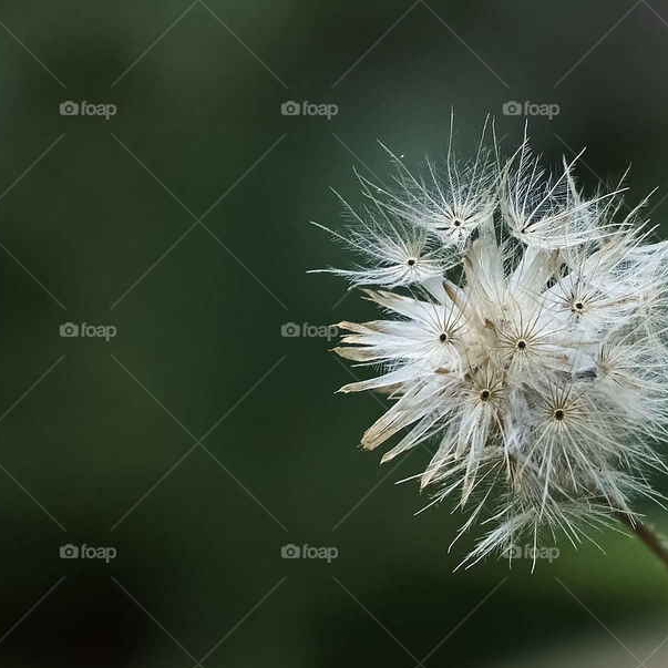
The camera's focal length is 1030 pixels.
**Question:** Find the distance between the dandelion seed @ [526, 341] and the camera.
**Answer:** Approximately 2.1 in.

